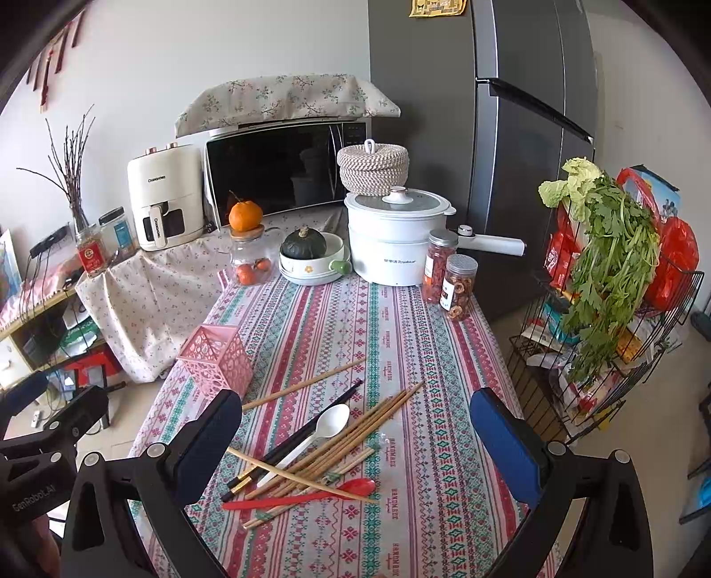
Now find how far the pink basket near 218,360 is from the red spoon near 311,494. 7.8 inches.
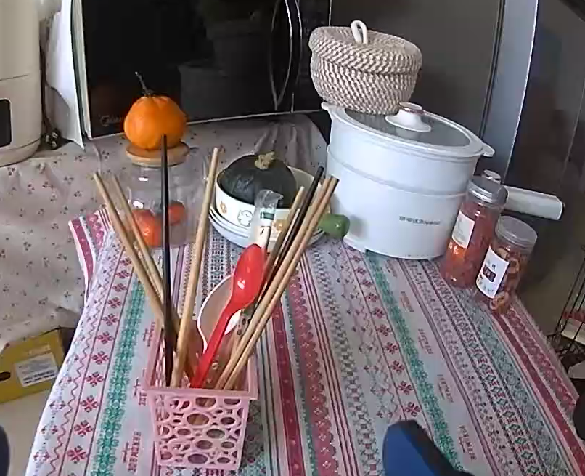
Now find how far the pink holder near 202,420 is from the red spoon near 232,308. 3.3 inches.
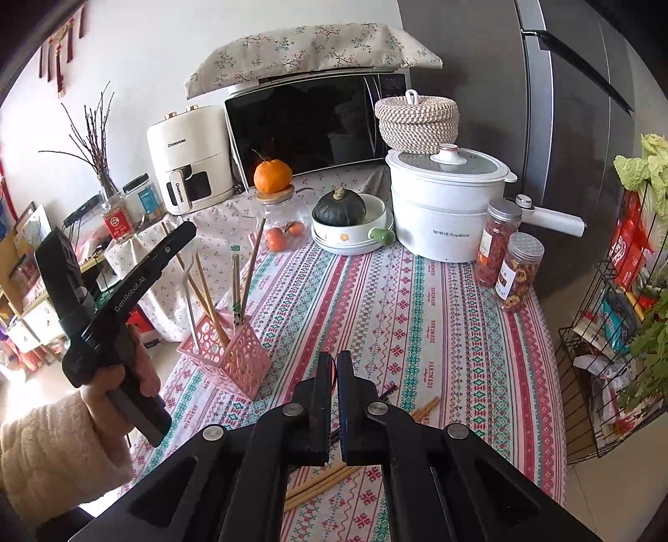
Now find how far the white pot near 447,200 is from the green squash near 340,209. 7.8 inches.
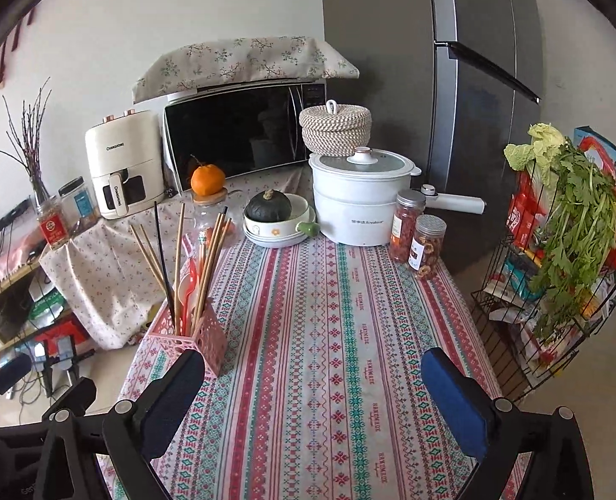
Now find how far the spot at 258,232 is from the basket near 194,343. 12.6 inches.
